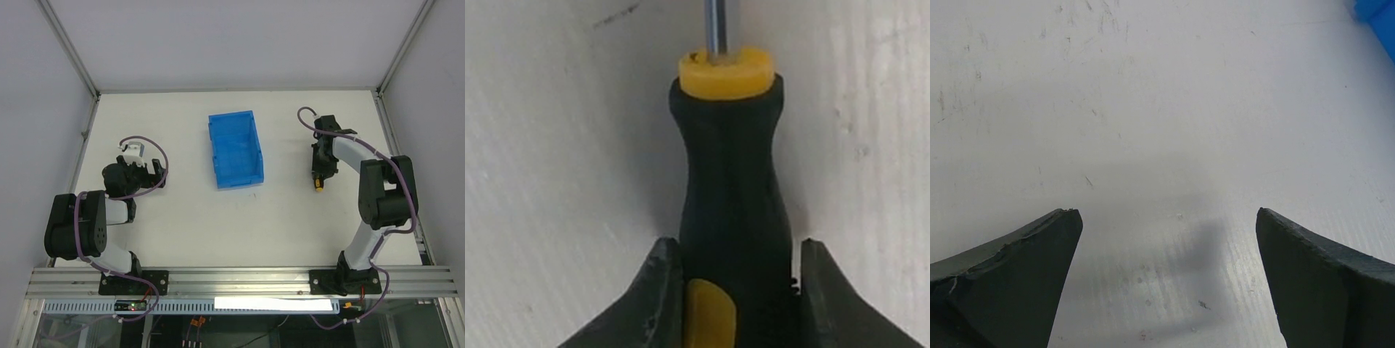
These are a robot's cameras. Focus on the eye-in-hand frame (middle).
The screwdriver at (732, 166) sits 124 mm from the camera.
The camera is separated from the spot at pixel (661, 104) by 139 mm.
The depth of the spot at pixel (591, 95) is 138 mm.
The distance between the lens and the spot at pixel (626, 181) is 150 mm.
